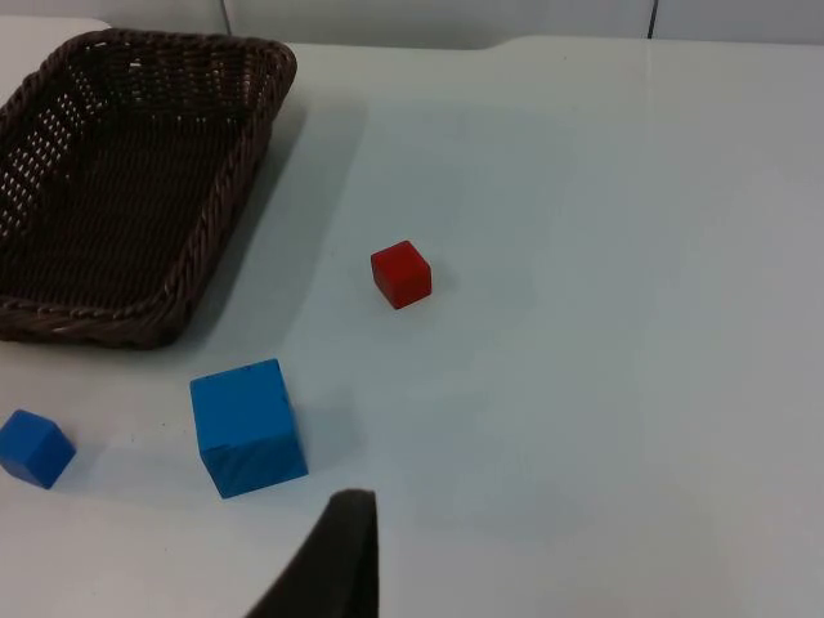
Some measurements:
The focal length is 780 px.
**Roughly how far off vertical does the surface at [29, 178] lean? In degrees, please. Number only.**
13

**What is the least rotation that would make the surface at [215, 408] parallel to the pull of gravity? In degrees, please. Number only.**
89

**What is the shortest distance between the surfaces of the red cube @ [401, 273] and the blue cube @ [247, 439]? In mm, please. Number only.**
100

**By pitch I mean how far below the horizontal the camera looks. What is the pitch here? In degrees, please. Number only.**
48

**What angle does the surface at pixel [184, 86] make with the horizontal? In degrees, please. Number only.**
80

